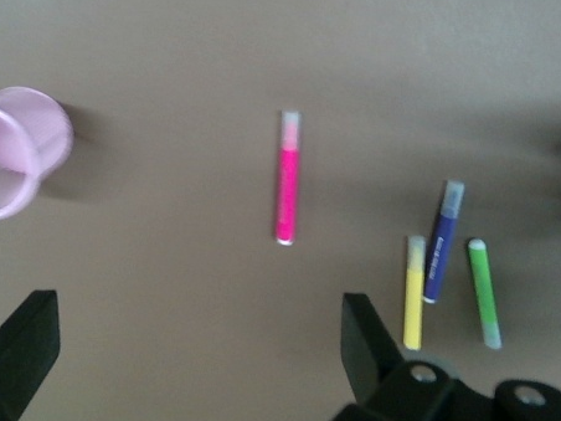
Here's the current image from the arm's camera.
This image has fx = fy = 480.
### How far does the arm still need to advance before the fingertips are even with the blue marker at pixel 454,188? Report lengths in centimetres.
For the fingertips to be even with the blue marker at pixel 454,188, the arm must advance 30.8 cm.

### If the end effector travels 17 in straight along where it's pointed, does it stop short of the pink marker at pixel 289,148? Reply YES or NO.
NO

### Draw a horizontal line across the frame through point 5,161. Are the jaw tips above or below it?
In the frame, the jaw tips are below point 5,161.

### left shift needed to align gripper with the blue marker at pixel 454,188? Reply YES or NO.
NO

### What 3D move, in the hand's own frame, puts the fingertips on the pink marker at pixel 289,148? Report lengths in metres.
Measured from the fingertips in the gripper's own frame, the pink marker at pixel 289,148 lies 0.065 m right, 0.029 m up and 0.293 m forward.

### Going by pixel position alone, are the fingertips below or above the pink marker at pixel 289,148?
The fingertips appear below the pink marker at pixel 289,148 in the image.

